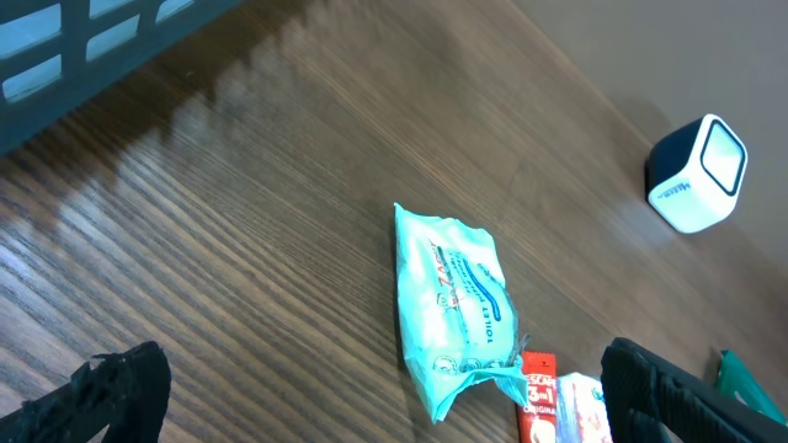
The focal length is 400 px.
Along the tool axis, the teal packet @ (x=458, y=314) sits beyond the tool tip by 96 mm.
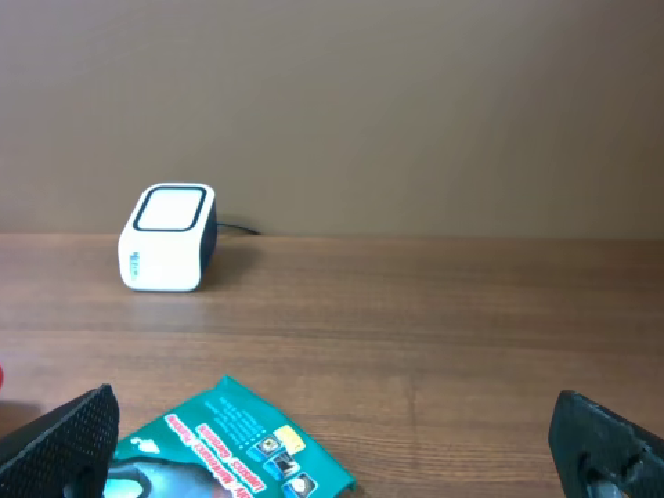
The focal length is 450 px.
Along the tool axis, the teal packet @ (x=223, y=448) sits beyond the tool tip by 132 mm.
